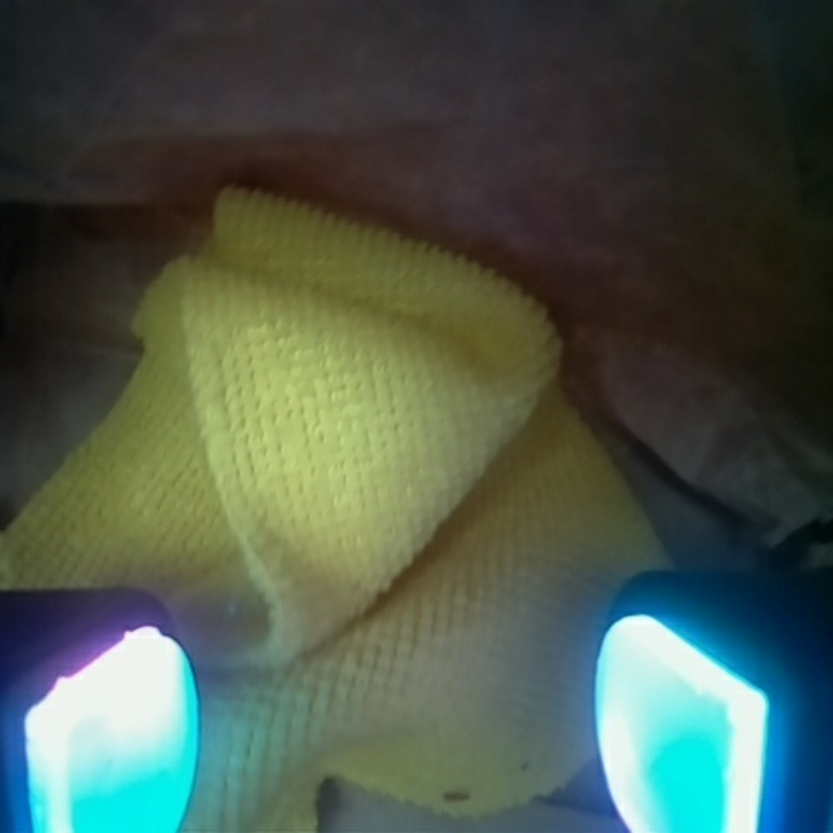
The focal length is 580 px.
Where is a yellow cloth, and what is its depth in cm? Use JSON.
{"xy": [370, 507], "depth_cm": 7.1}
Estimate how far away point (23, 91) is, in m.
0.06
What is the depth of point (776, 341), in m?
0.07
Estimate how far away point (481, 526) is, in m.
0.08
